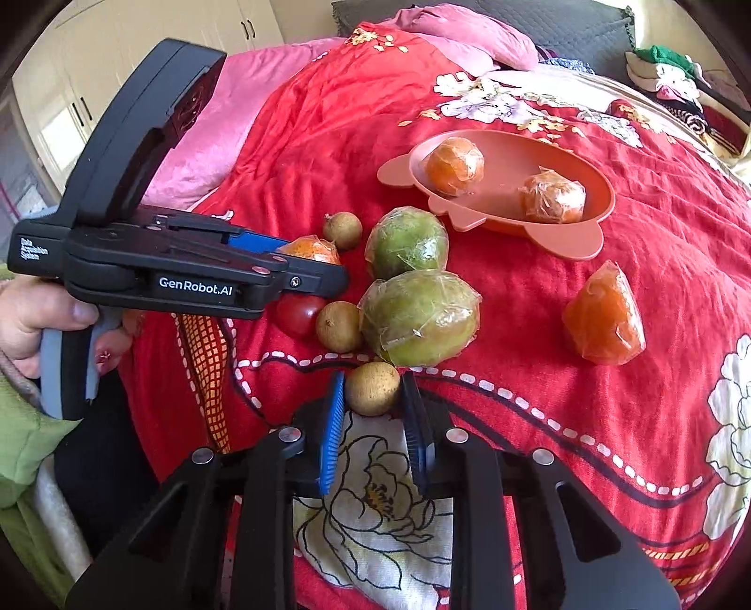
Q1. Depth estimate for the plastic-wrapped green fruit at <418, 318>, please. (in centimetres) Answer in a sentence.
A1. It's 10.9 cm away.

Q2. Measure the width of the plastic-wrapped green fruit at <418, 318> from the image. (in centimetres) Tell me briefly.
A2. Around 5.1 cm across.

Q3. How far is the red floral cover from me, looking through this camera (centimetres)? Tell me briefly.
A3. Estimated at 15.1 cm.

